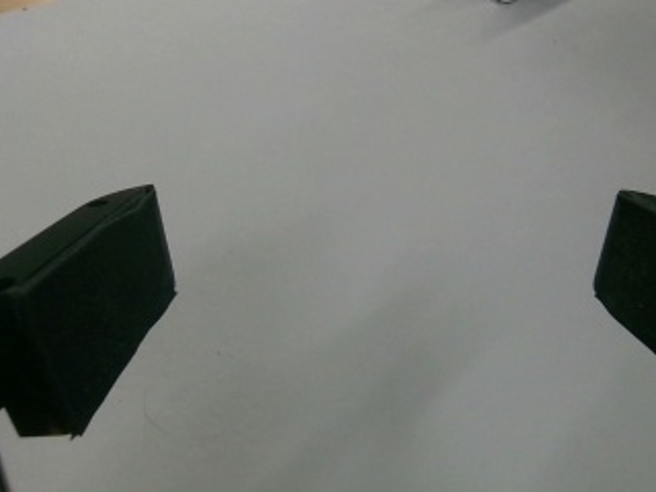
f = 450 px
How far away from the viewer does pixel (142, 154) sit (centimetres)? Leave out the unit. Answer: 26.1
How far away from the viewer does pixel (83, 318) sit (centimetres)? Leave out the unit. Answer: 6.8
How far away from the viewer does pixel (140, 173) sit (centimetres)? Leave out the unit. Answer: 25.2
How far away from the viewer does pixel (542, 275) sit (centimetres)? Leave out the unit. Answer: 20.8
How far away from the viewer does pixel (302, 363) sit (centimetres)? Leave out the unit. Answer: 18.5
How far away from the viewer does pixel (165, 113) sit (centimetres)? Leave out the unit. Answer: 28.2
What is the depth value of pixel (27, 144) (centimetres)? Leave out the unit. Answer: 26.7
